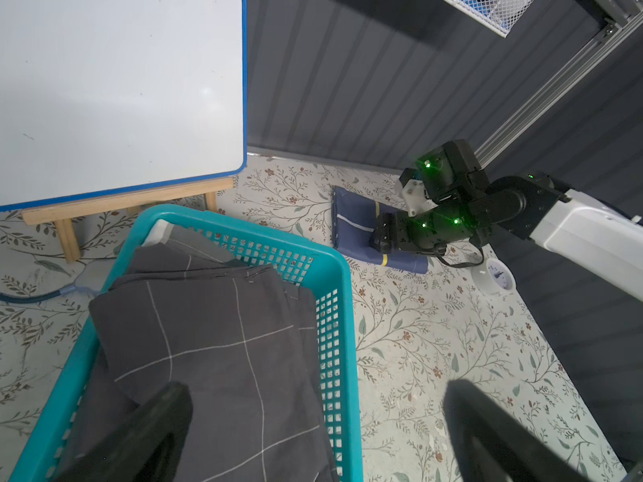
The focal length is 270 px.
In the left-right direction, the teal basket located at column 311, row 265 is displaced from the claw by 0.004 meters left.
The range from the camera to the teal basket located at column 311, row 265 is 0.384 meters.
